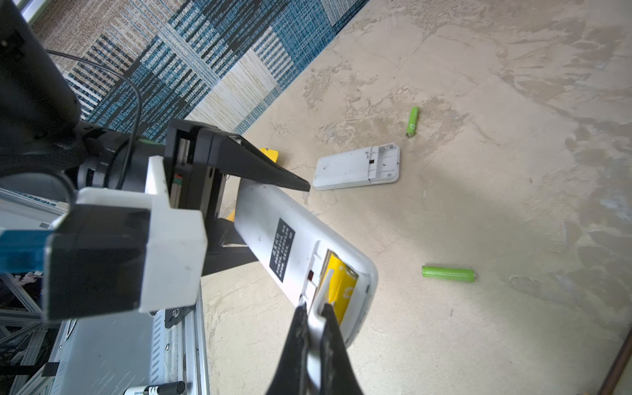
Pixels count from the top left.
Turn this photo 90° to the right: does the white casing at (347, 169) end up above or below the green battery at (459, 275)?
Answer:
above
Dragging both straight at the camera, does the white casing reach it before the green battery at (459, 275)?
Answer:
no
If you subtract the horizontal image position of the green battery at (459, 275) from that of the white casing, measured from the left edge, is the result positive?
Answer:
no
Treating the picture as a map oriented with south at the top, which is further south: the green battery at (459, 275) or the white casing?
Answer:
the white casing
